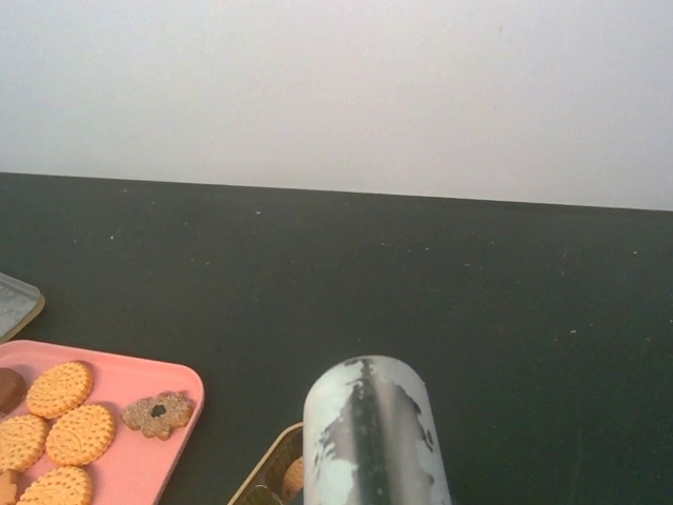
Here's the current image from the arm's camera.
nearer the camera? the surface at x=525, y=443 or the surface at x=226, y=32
The surface at x=525, y=443.
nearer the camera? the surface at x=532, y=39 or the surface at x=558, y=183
The surface at x=532, y=39.
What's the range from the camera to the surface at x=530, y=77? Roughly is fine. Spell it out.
Forty-five centimetres.
